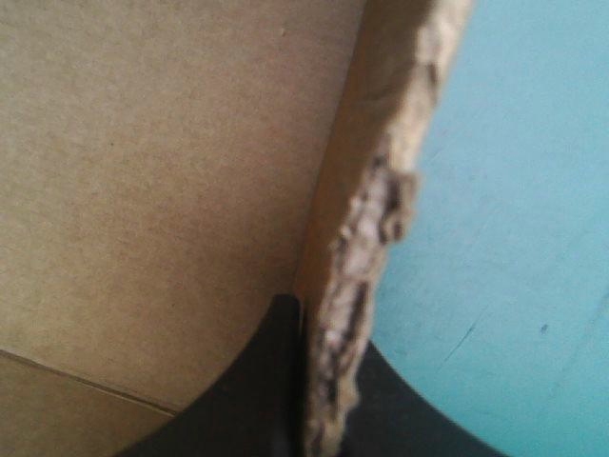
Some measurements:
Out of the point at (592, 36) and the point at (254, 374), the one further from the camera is the point at (592, 36).
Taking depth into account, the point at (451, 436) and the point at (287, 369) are 1.2 inches apart.
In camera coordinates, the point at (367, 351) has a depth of 3.6 inches.
